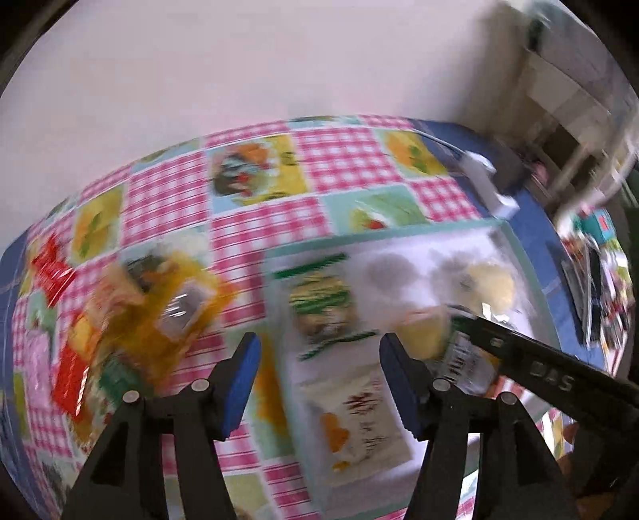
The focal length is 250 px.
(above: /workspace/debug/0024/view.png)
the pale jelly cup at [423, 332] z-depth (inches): 7
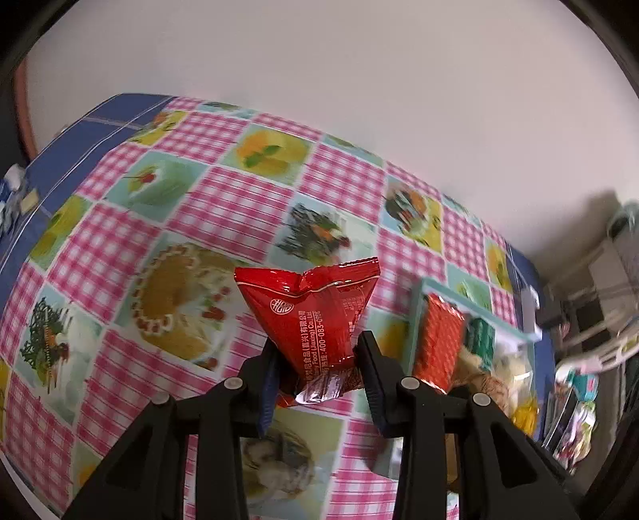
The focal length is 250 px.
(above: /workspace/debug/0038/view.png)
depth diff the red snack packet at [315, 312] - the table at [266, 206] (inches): -8
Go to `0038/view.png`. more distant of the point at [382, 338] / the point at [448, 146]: point at [448, 146]
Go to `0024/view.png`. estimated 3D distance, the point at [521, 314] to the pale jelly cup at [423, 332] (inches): 6
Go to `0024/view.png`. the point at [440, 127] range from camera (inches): 15
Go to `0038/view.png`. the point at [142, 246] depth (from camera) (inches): 8
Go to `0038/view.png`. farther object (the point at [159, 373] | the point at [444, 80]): point at [444, 80]
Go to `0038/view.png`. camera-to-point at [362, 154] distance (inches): 15
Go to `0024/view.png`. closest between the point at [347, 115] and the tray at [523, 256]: tray at [523, 256]
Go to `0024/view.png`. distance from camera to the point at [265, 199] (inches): 10
